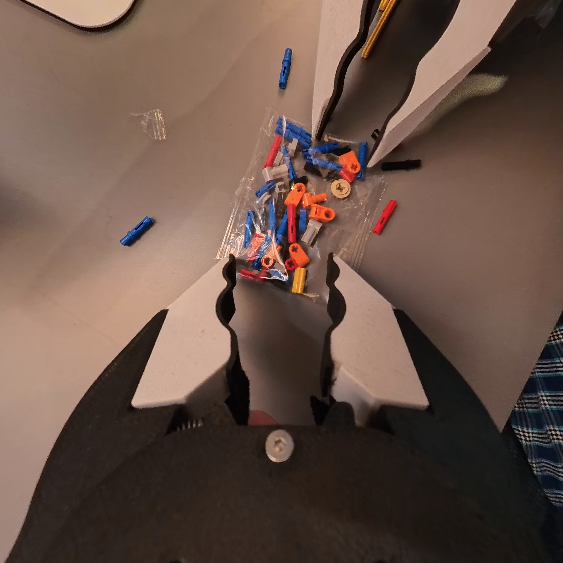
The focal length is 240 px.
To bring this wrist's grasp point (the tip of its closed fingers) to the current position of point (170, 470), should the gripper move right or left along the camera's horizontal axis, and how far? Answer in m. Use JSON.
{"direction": "left", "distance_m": 0.022}

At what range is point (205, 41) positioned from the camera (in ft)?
0.530

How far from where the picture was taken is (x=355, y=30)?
4.32 inches

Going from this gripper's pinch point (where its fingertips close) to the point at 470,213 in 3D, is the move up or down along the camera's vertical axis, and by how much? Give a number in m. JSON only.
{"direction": "up", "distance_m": 0.030}

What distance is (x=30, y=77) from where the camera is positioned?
0.527ft

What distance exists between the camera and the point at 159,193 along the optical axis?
15.8 cm

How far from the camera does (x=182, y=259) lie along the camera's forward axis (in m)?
0.156

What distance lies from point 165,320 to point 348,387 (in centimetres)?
6.6

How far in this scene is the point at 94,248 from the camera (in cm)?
15.6

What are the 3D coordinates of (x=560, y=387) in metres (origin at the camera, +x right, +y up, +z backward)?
(0.184, -0.070, -0.156)

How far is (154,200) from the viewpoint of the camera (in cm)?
15.7

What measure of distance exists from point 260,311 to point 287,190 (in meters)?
0.081

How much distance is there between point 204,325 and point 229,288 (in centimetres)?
2.3

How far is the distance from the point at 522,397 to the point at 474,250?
104mm

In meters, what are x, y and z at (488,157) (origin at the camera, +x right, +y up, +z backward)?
(0.138, 0.083, -0.157)

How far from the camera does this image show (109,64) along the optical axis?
16.1cm

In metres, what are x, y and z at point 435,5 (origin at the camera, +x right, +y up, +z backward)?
(0.105, 0.189, -0.162)

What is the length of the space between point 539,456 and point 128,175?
0.323 meters

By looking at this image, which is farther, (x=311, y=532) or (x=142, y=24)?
(x=142, y=24)

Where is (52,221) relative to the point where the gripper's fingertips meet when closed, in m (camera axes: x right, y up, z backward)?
(-0.152, 0.024, -0.005)

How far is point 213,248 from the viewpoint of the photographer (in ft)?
0.512

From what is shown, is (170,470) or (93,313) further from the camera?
(93,313)

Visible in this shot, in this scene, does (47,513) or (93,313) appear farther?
(93,313)

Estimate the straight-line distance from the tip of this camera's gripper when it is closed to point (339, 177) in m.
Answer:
0.066

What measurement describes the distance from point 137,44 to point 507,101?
0.833 ft
